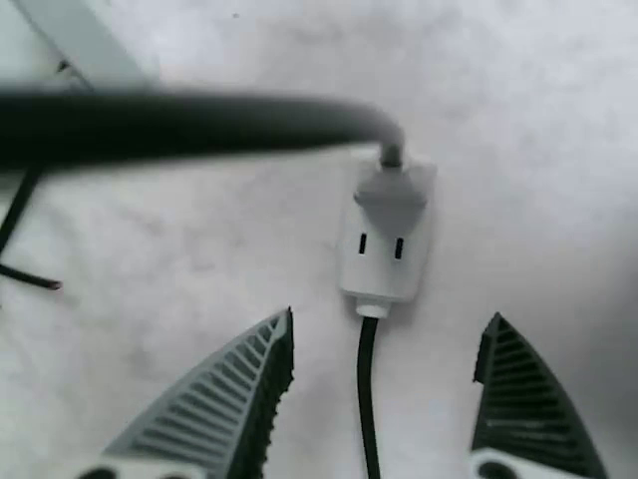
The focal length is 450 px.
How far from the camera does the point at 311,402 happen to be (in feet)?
0.574

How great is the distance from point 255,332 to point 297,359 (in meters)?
0.065

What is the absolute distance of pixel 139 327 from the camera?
0.184m

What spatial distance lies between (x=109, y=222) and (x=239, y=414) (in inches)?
4.93

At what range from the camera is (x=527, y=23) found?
0.523 ft

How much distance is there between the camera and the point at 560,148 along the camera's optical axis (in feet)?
0.520

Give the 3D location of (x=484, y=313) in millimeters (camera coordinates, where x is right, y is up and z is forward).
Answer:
(60, -27, 164)

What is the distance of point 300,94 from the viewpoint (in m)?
0.172

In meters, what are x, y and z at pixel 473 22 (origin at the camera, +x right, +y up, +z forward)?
(0.055, 0.078, 0.162)

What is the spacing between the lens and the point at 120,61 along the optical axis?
155mm

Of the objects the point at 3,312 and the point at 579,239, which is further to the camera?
the point at 3,312

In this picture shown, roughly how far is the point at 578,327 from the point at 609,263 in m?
0.025

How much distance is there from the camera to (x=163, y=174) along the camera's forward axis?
0.181 m

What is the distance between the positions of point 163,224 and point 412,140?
0.102 m

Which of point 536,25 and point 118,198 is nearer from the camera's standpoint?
point 536,25

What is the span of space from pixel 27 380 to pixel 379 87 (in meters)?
0.190

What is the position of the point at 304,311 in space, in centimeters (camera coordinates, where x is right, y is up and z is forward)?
(-0.6, -2.8, 17.4)

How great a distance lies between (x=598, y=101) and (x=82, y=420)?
0.769 feet

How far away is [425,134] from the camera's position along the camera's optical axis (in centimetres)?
16.5

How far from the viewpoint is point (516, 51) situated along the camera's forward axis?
16.0cm

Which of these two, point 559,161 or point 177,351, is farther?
point 177,351
